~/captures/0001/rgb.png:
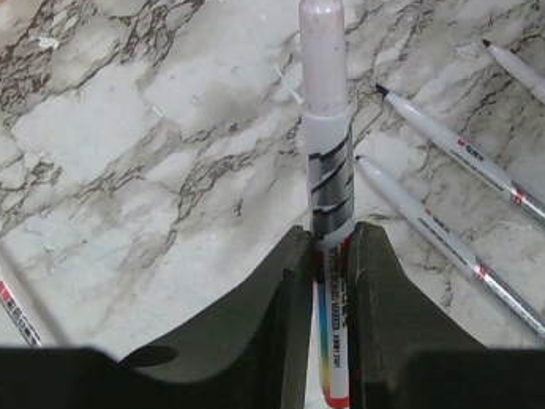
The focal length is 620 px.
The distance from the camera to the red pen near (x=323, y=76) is 12 cm.
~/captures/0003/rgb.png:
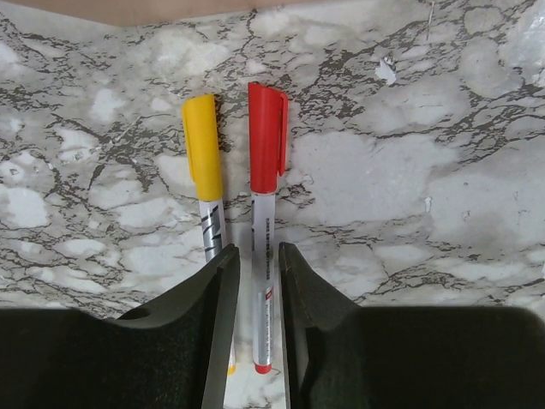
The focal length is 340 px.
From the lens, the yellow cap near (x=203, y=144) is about 13 cm away.
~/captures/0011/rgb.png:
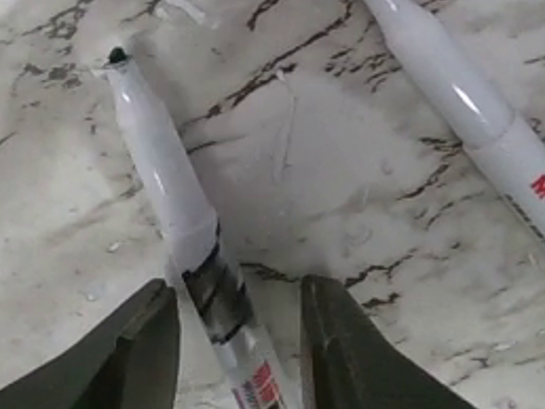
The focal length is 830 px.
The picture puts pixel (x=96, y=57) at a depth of 13 cm.
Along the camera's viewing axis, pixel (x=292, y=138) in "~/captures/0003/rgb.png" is 14 cm out.
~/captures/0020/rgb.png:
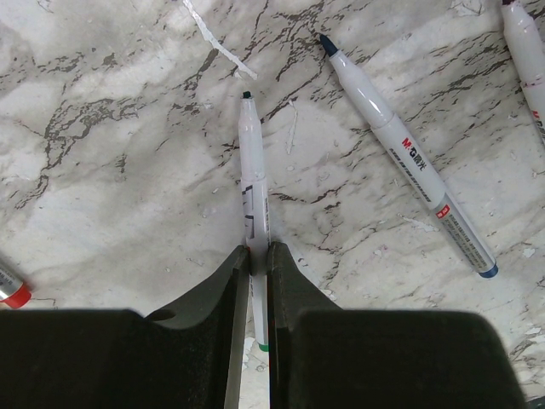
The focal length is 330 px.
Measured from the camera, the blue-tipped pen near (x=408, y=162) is 12 cm away.
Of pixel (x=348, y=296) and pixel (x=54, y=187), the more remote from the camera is pixel (x=348, y=296).
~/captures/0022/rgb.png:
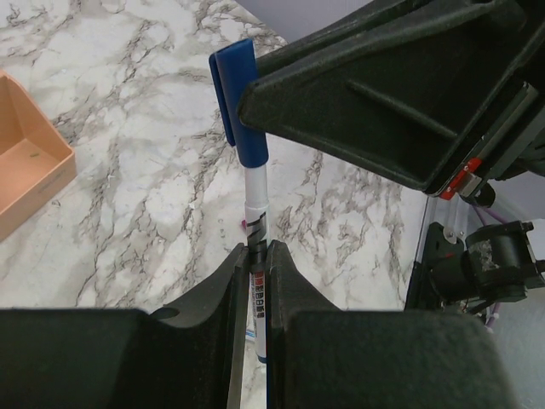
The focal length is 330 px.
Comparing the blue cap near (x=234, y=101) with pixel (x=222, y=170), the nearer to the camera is the blue cap near (x=234, y=101).
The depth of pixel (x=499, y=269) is 38 cm.
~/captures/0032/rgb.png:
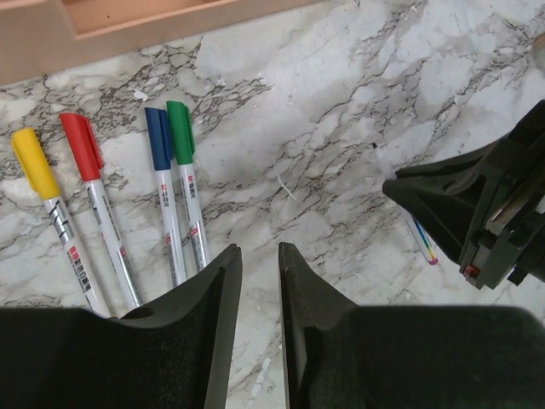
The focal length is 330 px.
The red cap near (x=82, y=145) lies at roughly 20 cm from the camera.
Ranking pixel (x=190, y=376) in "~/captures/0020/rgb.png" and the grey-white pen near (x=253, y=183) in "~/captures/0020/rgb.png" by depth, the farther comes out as the grey-white pen near (x=253, y=183) in "~/captures/0020/rgb.png".
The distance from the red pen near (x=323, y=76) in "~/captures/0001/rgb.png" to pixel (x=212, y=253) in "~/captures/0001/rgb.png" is 18 cm.
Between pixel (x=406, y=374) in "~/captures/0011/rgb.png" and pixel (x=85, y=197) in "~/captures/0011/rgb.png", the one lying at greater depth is pixel (x=85, y=197) in "~/captures/0011/rgb.png".
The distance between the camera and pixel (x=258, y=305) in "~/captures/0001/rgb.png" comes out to 10 cm.
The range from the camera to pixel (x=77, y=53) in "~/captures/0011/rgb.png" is 13 cm.
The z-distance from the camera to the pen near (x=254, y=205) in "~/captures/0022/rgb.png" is 13 cm.
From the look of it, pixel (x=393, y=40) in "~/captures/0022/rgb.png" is 10 cm from the camera.
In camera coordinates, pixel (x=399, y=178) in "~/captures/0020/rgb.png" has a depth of 14 cm.
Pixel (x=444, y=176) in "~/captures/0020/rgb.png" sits 14 cm from the camera.
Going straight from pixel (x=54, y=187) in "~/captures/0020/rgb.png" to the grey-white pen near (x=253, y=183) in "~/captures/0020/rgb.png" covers 8 cm.
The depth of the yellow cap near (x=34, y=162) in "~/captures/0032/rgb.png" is 19 cm.
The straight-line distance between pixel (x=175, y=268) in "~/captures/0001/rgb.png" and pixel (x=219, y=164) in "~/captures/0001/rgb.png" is 5 cm.
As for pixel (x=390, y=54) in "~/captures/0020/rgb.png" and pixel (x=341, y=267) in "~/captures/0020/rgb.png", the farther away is pixel (x=341, y=267) in "~/captures/0020/rgb.png".
